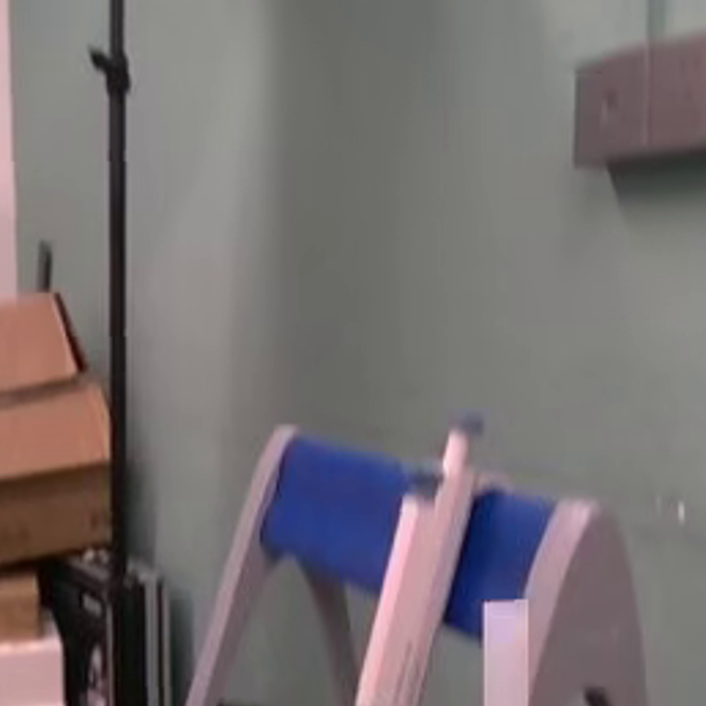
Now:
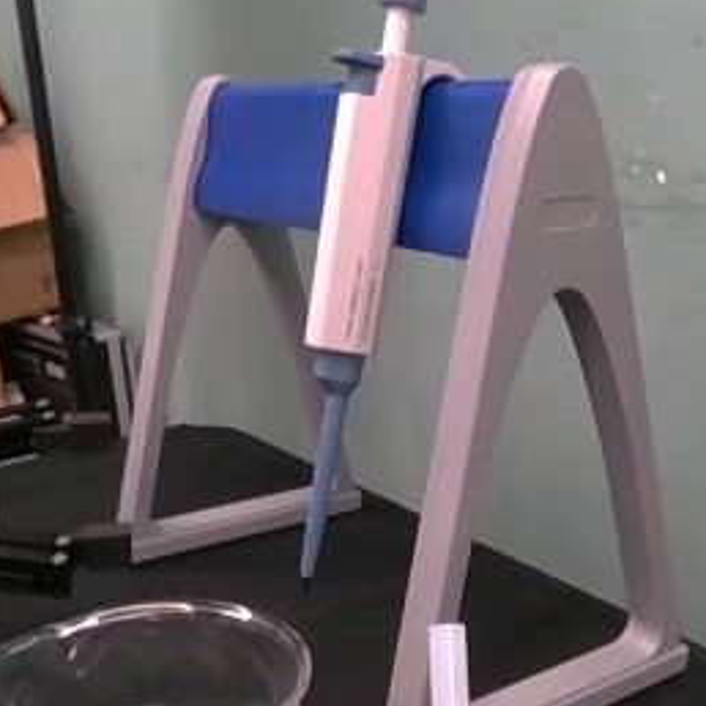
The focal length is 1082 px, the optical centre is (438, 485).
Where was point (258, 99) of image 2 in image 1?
[328, 462]
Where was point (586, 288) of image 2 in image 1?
[608, 691]
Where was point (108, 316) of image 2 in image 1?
[148, 555]
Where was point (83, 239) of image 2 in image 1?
[135, 481]
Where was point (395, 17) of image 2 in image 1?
[456, 437]
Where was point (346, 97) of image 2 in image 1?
[408, 503]
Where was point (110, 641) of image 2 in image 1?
out of view
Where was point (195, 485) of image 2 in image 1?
out of view
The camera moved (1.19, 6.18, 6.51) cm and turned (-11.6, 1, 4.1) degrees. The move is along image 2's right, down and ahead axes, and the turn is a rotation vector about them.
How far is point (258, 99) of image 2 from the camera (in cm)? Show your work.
In image 1: (328, 462)
Lens distortion: small
With the camera's turn undone = (328, 462) rotated by (11.6, -1, -4.1) degrees = (296, 248)
Disparity in y = 248 − 99 = 149 px
Pixels from centre = 248 − 485 = -237 px
Depth = (focal length × move down − pixels from centre × move ahead) / disparity = (1082 × 6.18 − (-237) × 6.51) / 149 = (6686.76 − (-1542.87)) / 149 = 8229.63 / 149 = 55.2 cm
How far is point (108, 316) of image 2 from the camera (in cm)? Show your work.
In image 1: (148, 555)
Lens distortion: small
With the camera's turn undone = (148, 555) rotated by (11.6, -1, -4.1) degrees = (124, 356)
Disparity in y = 356 − 316 = 40 px
Pixels from centre = 356 − 485 = -129 px
Depth = (focal length × move down − pixels from centre × move ahead) / disparity = (1082 × 6.18 − (-129) × 6.51) / 40 = (6686.76 − (-839.79)) / 40 = 7526.55 / 40 = 188.2 cm
